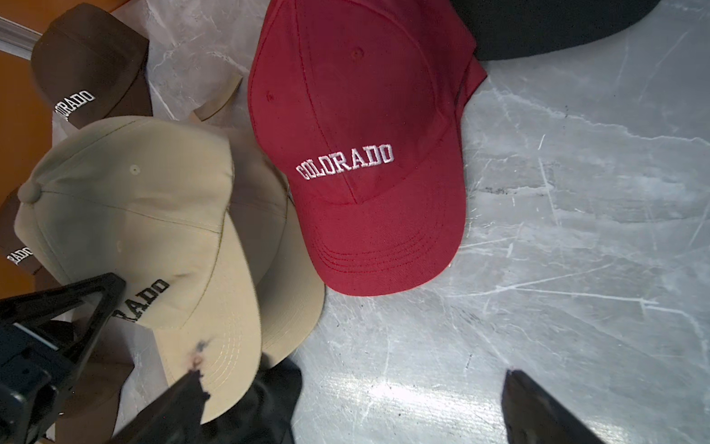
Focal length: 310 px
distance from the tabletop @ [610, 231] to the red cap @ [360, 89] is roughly 0.204 metres
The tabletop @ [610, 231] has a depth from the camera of 0.224 metres.
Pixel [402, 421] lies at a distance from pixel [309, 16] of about 0.321 metres.
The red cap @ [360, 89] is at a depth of 0.200 metres.
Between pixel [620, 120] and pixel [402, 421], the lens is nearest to pixel [620, 120].
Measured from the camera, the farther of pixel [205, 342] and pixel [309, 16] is pixel [205, 342].
